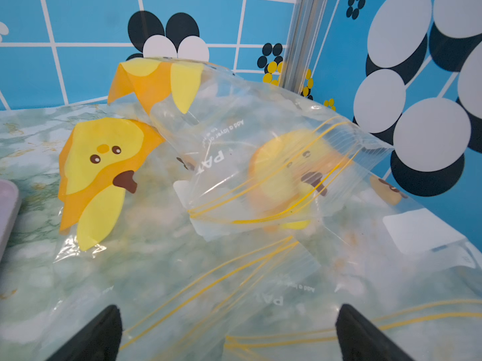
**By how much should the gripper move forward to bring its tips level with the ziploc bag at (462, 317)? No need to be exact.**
0.06 m.

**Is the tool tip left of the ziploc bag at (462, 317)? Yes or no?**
Yes.

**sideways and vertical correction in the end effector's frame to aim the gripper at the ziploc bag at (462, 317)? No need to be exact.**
0.19 m to the right, 0.08 m down.

